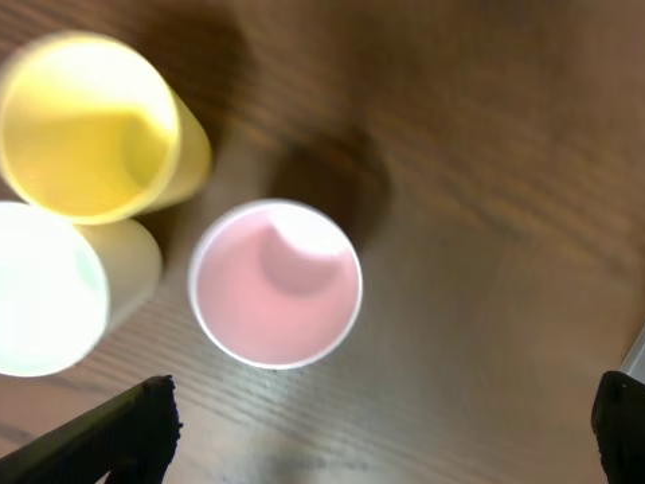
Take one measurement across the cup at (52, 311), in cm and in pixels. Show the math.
True span: about 7.0 cm
Endpoints: (52, 214), (52, 373)
Apparent span = 373 - 214 = 159 px
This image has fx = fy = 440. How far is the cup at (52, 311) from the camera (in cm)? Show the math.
Depth = focal length * true span / apparent span = 440 * 7.0 / 159 = 19.4 cm
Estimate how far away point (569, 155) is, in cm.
28.1
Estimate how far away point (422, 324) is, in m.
0.29
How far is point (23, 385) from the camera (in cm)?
27.8
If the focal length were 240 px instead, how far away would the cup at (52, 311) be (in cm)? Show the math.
Depth = focal length * true span / apparent span = 240 * 7.0 / 159 = 10.6 cm
